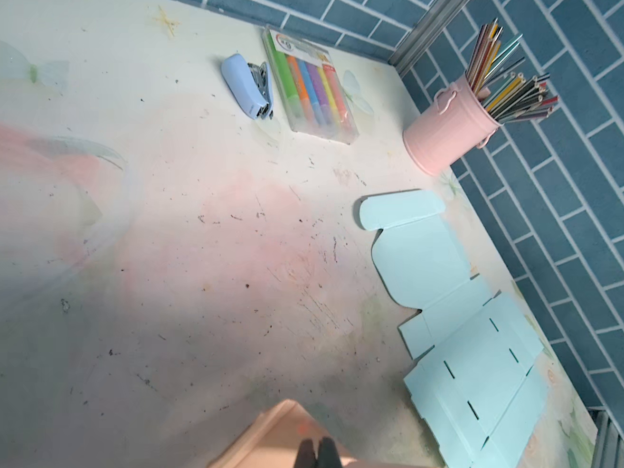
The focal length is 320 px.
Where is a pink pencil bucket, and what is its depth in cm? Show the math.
Pixel: (455, 126)
Endpoints: (430, 105), (464, 153)
Size in the image = √((464 - 430)² + (153 - 105)²) = 59 px
True size ≈ 8.8 cm
Depth = focal length × true size / size in the image = 320 × 8.8 / 59 = 47.7 cm
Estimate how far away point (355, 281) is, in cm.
33.9
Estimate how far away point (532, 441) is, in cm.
41.4
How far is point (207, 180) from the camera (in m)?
0.283
